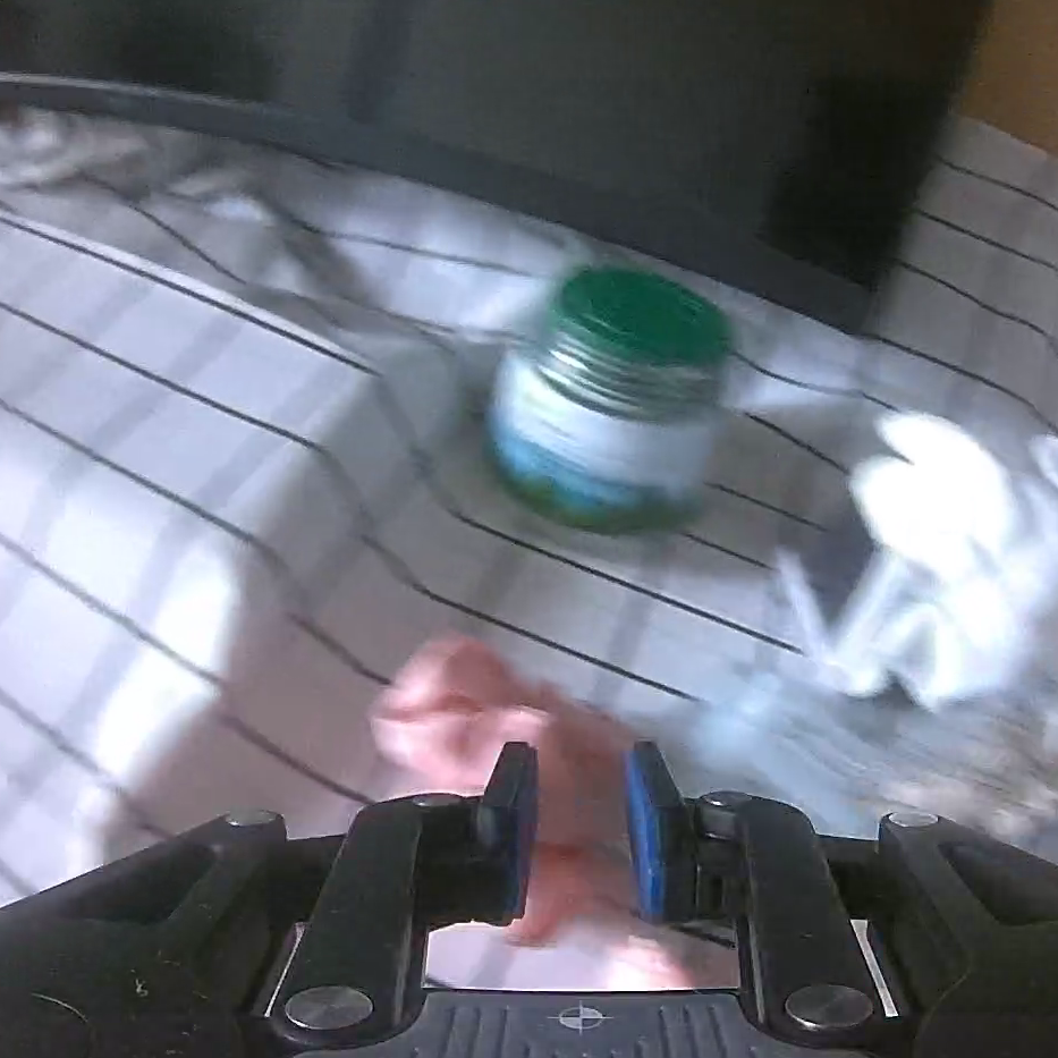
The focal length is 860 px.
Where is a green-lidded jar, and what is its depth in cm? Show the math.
Pixel: (603, 419)
Endpoints: (500, 370), (717, 427)
Size in pixels = √((717 - 500)² + (427 - 370)²) = 224 px
Physical size ≈ 7.6 cm
Distance = focal length × physical size / size in pixels = 860 × 7.6 / 224 = 29.2 cm
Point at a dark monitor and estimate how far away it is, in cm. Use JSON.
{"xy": [685, 34], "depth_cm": 25.8}
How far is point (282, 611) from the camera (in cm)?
23.4
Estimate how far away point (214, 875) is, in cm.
7.8
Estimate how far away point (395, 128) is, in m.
0.308
